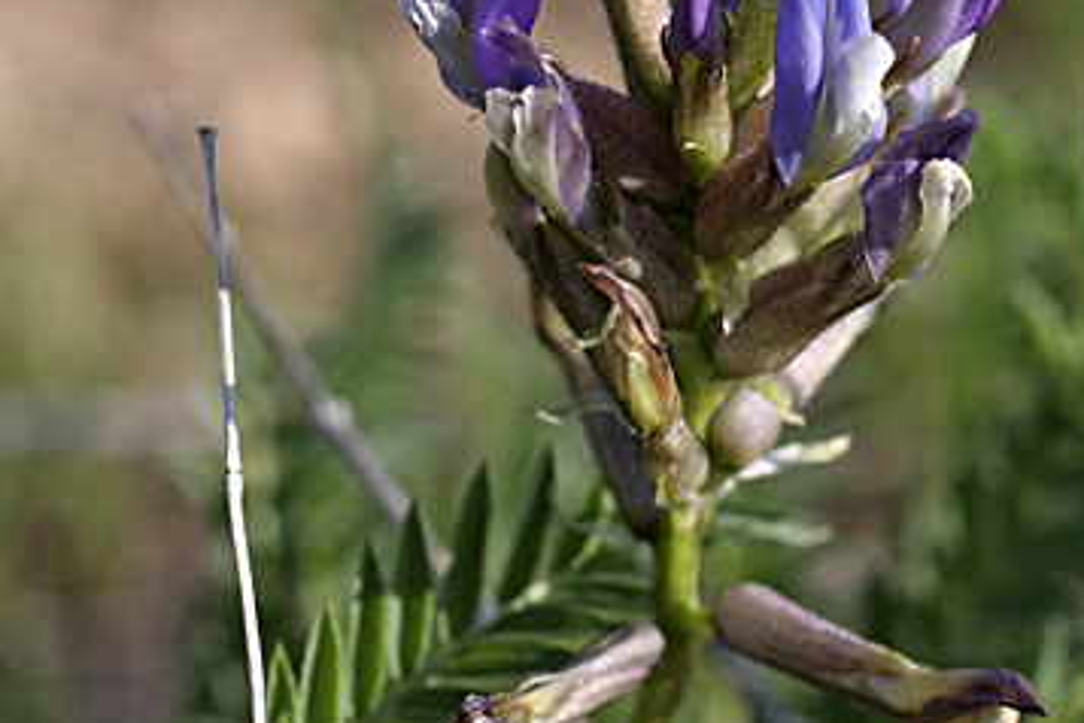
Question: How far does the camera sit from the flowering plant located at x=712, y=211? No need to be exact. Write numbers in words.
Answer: Nineteen centimetres.

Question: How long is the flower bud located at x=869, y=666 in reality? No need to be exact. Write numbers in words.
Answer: Two centimetres.

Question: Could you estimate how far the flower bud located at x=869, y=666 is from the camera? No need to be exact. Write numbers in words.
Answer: Nineteen centimetres.

